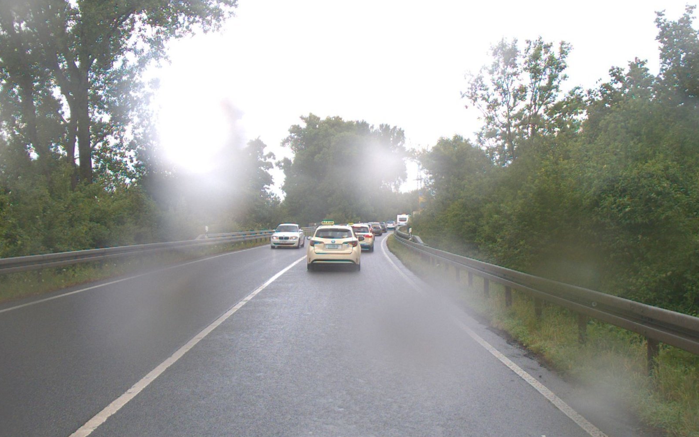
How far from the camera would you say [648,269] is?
31.8ft

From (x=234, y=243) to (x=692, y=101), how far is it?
30.2 m

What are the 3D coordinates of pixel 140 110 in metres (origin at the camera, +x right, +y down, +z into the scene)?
(-13.09, -6.43, 43.85)

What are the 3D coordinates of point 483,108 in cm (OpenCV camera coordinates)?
(701, -550, 3680)

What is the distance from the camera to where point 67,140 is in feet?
144

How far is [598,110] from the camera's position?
2186cm

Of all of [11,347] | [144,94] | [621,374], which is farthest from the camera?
[144,94]

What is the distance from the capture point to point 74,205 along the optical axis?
23.2 m

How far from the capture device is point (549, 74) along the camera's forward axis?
1324 inches

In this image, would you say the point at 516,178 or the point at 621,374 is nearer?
the point at 621,374

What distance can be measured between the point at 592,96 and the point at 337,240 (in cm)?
1002

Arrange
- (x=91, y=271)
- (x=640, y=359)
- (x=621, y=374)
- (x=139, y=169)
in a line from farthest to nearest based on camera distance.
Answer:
(x=139, y=169)
(x=91, y=271)
(x=640, y=359)
(x=621, y=374)

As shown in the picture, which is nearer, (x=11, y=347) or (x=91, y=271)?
(x=11, y=347)

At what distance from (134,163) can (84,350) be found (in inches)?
1708

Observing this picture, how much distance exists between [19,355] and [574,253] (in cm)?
1004

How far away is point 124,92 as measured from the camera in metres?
42.8

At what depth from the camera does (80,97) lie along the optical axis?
42.7 meters

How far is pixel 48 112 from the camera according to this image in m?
41.5

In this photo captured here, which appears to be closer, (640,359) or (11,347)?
(640,359)

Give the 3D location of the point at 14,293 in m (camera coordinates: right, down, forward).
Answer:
(-6.52, 1.39, 13.68)

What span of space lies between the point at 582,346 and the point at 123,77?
39.8m

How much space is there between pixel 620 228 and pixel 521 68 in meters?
25.3

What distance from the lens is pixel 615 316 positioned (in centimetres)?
753
